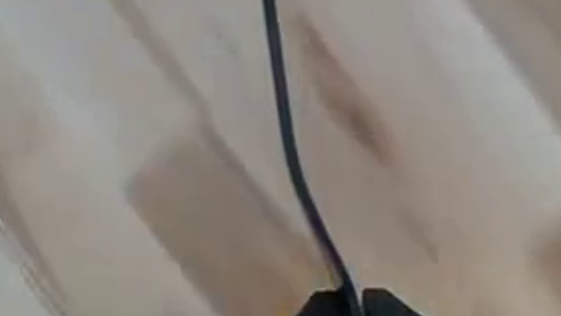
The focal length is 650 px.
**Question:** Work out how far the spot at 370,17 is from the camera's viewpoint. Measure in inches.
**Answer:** 8.8 in

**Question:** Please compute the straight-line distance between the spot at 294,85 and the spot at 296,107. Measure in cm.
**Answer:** 0.8 cm

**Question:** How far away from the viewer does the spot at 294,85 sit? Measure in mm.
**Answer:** 226 mm

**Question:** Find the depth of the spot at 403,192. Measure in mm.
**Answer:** 222 mm

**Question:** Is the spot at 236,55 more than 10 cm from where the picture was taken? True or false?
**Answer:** true

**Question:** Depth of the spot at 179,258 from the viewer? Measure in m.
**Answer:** 0.233 m

